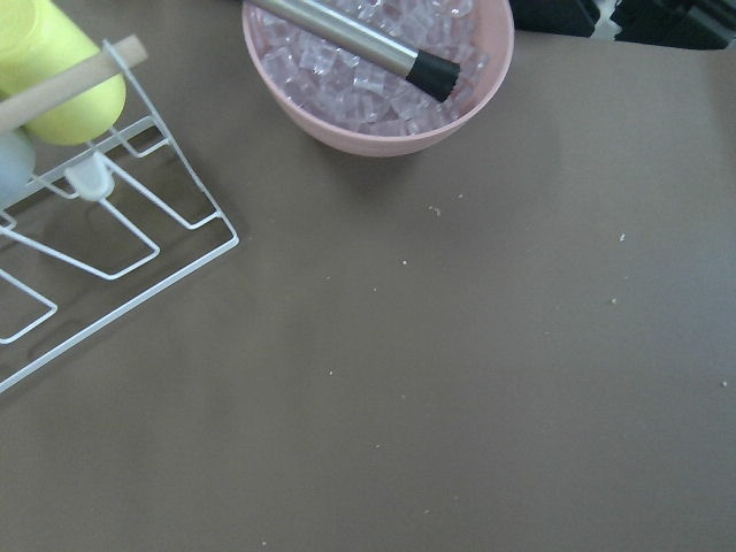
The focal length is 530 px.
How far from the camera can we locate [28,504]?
381 mm

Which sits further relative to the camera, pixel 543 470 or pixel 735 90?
pixel 735 90

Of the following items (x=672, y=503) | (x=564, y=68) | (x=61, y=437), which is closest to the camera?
(x=61, y=437)

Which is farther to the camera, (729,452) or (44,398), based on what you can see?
(729,452)

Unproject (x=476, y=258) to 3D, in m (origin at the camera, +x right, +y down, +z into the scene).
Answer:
(0.092, -0.018, 0.453)

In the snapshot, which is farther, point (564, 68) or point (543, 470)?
point (564, 68)

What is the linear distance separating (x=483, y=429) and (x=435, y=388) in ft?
0.162

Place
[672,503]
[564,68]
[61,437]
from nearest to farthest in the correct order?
1. [61,437]
2. [672,503]
3. [564,68]

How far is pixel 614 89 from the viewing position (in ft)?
1.648

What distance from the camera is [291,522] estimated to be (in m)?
0.394

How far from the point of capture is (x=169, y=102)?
1.505 feet

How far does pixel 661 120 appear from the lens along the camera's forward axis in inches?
19.65

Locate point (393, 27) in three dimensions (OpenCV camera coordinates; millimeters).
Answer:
(21, -209, 443)

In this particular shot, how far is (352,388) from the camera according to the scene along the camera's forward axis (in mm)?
420

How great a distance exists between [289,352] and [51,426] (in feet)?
0.596

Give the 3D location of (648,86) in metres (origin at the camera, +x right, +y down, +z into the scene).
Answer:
(0.265, -0.183, 0.506)

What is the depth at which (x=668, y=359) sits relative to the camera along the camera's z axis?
0.448 m

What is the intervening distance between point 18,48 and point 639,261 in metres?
0.478

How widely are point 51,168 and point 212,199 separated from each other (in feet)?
0.443

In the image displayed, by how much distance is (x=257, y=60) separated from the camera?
37.0 centimetres

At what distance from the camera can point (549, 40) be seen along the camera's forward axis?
50.8cm

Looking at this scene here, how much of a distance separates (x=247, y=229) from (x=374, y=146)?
0.129 metres

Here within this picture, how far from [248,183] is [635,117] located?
35.9 centimetres
